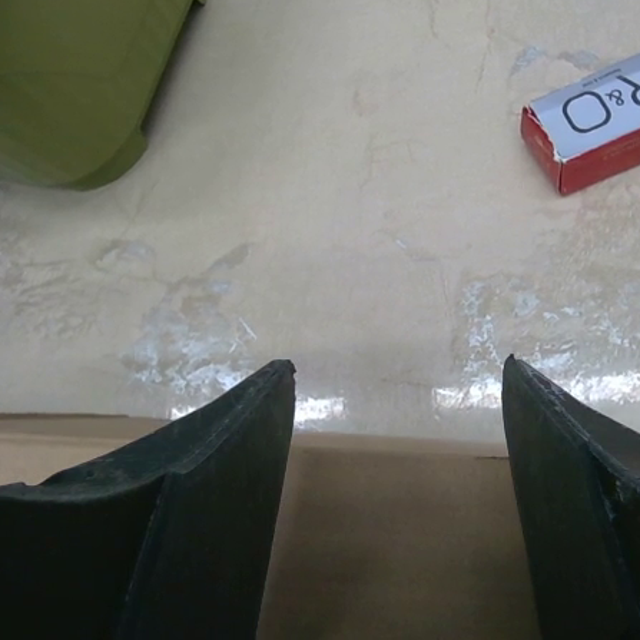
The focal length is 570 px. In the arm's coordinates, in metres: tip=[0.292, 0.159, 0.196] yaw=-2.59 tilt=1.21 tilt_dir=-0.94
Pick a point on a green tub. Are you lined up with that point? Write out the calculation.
Green tub: at (53, 42)
Going straight down, the gripper lands at: (467, 439)
Error right in the picture ≈ -0.218 m
Error up in the picture ≈ 0.214 m
Picture right, in the arm's axes = (cos(yaw), sin(yaw)) = (cos(-2.59), sin(-2.59)) = (-0.852, -0.524)
Picture up, in the arm's axes = (-sin(yaw), cos(yaw)) = (0.524, -0.852)
Move = error right × picture right + error up × picture up = -0.218 × (-0.852, -0.524) + 0.214 × (0.524, -0.852) = (0.298, -0.068) m
Goal = tip + move = (0.292, 0.159) + (0.298, -0.068) = (0.590, 0.091) m
Length of the move = √(0.298² + (-0.068)²) = 0.306 m
Lined up (within 0.02 m)? 0.306 ≥ 0.02, so no
